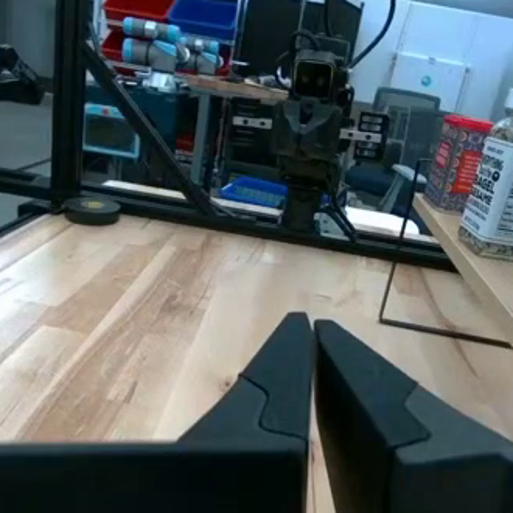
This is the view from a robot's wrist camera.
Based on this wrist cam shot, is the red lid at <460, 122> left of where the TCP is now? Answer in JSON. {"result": false}
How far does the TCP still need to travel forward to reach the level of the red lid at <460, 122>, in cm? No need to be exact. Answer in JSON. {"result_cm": 35}
